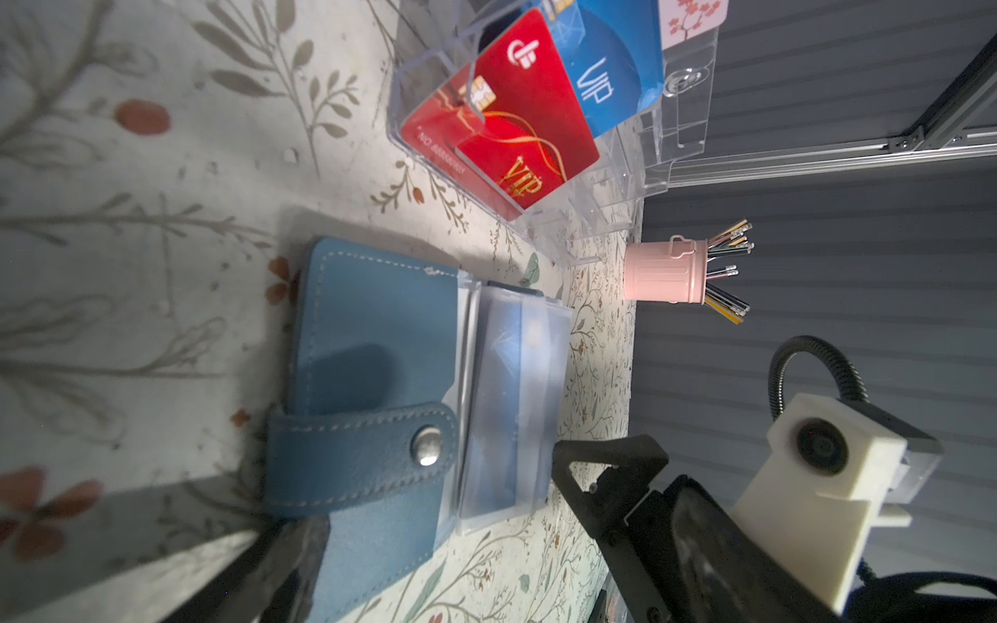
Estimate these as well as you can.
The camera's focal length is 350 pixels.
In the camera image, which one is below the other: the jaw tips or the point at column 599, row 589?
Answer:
In the camera image, the point at column 599, row 589 is below the jaw tips.
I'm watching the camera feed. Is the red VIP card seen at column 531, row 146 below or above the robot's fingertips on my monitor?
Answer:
The red VIP card seen at column 531, row 146 appears above the robot's fingertips in the picture.
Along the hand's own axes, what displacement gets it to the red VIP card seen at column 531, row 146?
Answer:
1.5 centimeters right, 8.0 centimeters up and 9.7 centimeters forward to reach the red VIP card seen at column 531, row 146.
